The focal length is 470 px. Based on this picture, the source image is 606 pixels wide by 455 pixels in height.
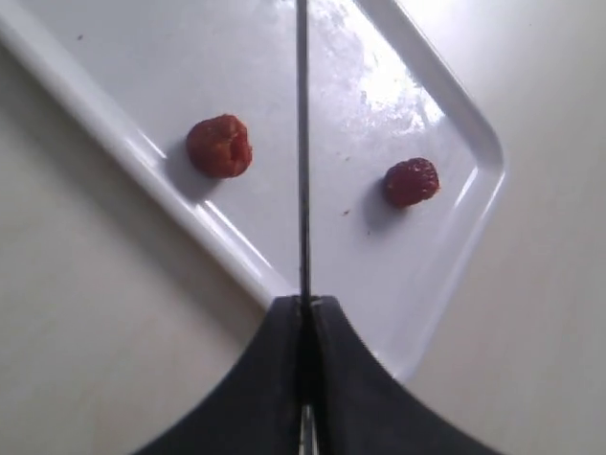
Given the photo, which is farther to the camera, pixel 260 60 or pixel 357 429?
pixel 260 60

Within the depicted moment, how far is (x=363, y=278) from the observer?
0.223 meters

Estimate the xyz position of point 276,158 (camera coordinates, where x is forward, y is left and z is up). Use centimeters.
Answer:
(21.2, 1.2, 3.1)

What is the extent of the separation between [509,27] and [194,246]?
0.306 metres

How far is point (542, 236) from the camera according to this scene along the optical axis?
0.309 metres

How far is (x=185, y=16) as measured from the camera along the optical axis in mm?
203

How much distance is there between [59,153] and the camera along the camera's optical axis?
0.538ft

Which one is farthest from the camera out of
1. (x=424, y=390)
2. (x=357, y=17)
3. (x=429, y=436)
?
(x=357, y=17)

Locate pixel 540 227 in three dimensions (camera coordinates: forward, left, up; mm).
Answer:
(310, -154, 0)

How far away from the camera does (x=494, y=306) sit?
0.879 feet

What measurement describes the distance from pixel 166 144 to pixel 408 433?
0.151 m

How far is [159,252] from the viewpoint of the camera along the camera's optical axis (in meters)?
0.175

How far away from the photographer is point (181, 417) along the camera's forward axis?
167mm

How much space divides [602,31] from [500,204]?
28.4 cm

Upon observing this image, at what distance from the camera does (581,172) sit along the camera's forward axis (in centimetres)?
35.6

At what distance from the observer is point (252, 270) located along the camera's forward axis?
0.190 metres

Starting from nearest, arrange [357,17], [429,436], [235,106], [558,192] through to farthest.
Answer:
1. [429,436]
2. [235,106]
3. [357,17]
4. [558,192]

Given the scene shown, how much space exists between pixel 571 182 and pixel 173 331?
0.304 meters

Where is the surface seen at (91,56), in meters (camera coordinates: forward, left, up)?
(0.177, 0.080, 0.065)

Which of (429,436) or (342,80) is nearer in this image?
(429,436)

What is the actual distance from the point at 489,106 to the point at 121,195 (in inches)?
9.74

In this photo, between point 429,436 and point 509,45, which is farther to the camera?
point 509,45

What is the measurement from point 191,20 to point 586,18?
0.400 m
